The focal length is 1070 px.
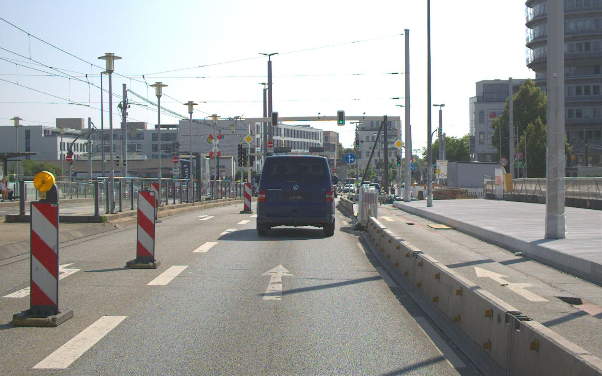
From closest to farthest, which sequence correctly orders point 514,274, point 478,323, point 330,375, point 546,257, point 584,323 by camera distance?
point 330,375 < point 478,323 < point 584,323 < point 514,274 < point 546,257

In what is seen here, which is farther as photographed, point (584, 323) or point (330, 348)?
point (584, 323)

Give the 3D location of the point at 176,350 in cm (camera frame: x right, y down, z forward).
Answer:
(-105, 141, 917)

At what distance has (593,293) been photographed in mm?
14630

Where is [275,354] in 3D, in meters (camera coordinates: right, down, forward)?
(-0.20, 1.41, 8.96)

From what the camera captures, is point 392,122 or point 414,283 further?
point 392,122

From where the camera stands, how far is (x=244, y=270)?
54.1 feet

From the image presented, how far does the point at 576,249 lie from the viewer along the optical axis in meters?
18.9

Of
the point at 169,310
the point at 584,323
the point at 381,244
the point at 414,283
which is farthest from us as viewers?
the point at 381,244

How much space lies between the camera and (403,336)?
1005 centimetres

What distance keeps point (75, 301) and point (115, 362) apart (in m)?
3.97

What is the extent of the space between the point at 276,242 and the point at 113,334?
42.5ft

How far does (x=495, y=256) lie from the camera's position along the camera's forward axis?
21.2 metres

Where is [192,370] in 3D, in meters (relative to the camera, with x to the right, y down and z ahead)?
(-0.82, 1.42, 8.26)

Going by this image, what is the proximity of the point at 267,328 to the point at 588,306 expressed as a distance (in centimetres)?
472

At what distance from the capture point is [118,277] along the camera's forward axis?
50.4 feet

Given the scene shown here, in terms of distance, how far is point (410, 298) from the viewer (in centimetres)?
1314

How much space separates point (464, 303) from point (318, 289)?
177 inches

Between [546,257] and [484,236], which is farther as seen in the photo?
[484,236]

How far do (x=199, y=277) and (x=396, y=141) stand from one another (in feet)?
201

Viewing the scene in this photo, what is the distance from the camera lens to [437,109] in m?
46.1

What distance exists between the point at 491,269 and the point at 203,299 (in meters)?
5.89

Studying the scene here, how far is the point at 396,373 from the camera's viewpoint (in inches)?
324
